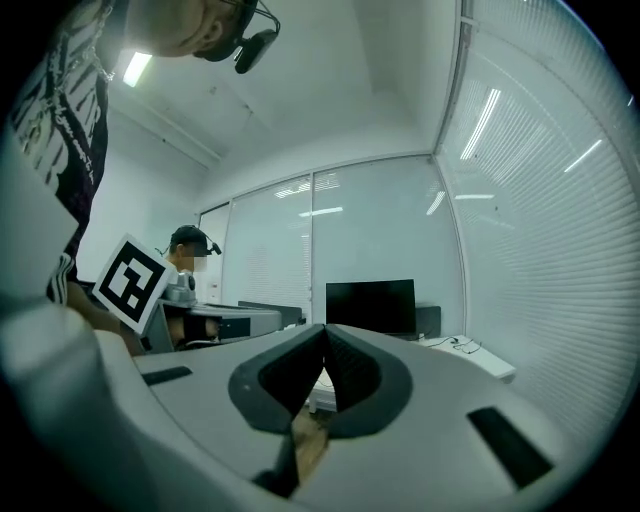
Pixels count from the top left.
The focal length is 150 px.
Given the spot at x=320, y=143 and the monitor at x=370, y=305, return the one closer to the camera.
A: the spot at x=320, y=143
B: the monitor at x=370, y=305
B
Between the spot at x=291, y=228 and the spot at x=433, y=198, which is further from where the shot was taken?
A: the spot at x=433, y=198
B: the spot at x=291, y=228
B
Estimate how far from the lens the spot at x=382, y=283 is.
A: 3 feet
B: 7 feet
A
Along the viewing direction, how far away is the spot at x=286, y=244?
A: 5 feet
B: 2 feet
A
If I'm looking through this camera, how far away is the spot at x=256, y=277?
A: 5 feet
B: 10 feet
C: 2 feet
A
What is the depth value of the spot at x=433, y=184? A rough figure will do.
4 feet
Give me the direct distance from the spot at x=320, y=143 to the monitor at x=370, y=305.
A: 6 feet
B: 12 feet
A
